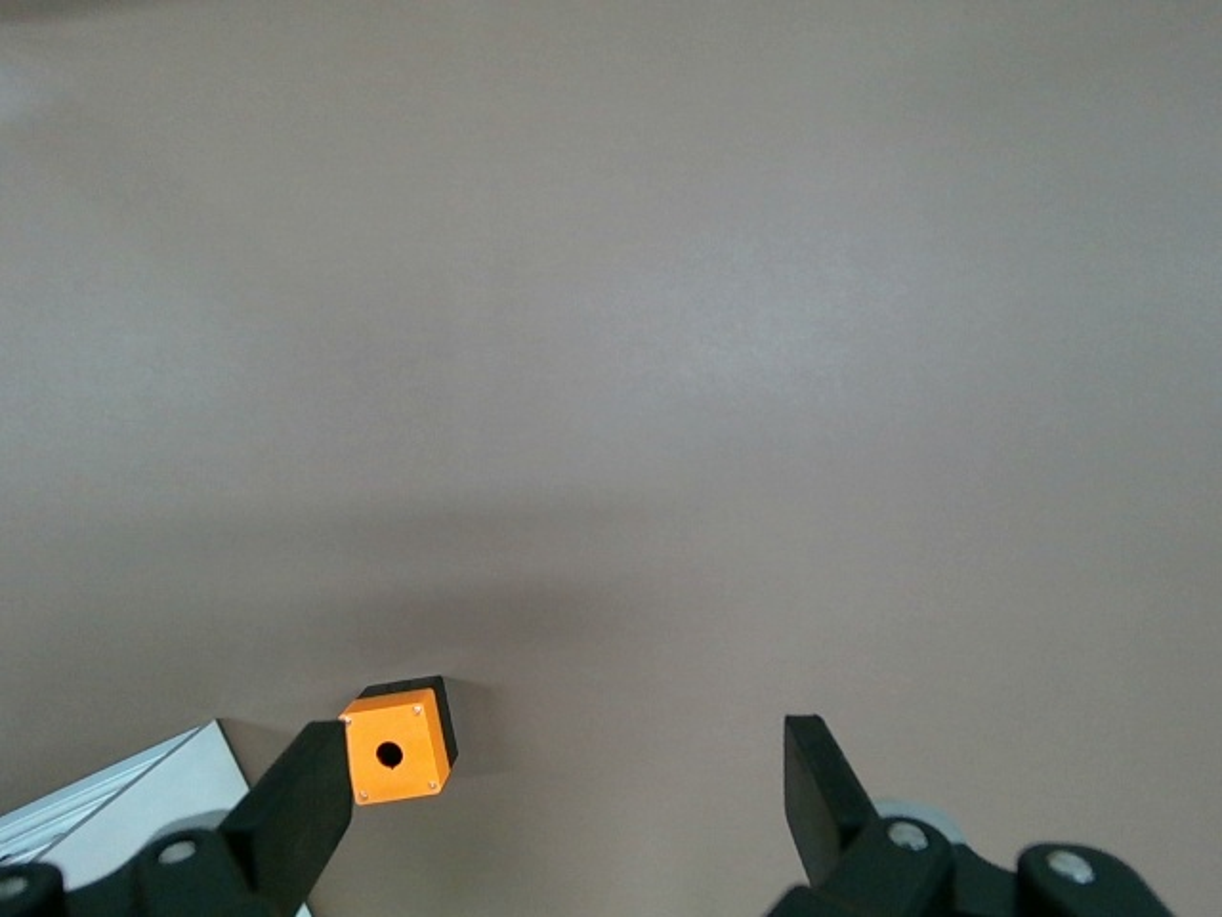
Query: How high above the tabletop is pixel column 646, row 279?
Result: approx. 0.0 inches
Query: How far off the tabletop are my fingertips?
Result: approx. 18.6 inches
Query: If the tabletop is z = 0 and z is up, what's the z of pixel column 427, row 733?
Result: approx. 2.5 inches
